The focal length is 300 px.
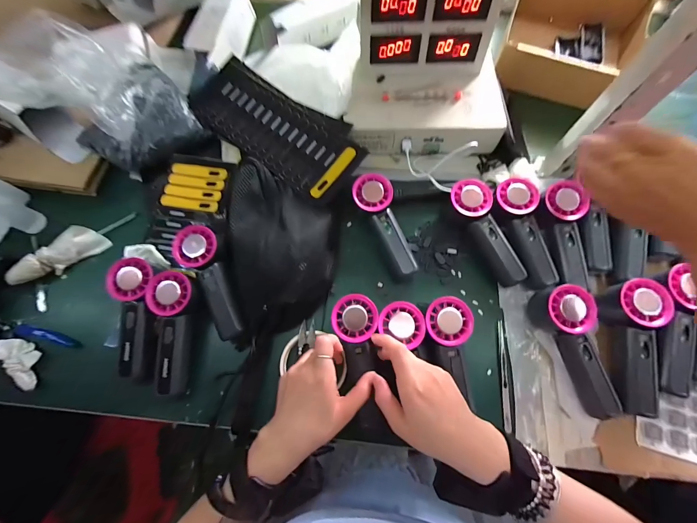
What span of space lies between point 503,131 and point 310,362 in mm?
438

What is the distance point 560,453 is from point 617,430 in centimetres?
7.8

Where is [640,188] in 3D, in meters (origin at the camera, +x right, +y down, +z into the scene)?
(0.268, -0.067, 0.271)

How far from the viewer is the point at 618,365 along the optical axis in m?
0.368

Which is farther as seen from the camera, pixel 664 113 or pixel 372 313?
pixel 664 113

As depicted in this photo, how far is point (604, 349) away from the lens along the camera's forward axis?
0.389 metres

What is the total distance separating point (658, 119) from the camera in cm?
60.9

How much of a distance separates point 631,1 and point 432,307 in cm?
70.6

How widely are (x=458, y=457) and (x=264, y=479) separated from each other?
18.7 cm

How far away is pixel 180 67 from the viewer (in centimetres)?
59.6

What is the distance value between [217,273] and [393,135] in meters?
0.337

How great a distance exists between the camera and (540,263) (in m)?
0.407

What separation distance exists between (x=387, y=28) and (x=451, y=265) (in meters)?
0.371

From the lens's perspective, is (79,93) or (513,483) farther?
(79,93)

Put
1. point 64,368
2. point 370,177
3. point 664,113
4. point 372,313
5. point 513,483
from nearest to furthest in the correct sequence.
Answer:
point 513,483 → point 372,313 → point 370,177 → point 64,368 → point 664,113

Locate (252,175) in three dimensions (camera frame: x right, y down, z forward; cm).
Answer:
(-14.2, -12.9, 44.1)

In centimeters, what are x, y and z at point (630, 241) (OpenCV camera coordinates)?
(38.5, -2.8, 40.2)

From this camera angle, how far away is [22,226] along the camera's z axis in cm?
45.9

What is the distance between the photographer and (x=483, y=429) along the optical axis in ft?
0.934

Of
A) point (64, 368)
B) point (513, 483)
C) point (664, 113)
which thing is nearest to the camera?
point (513, 483)

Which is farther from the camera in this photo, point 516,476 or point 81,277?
point 81,277

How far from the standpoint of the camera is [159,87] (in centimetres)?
49.2

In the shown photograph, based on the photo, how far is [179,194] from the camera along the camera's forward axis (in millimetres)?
484
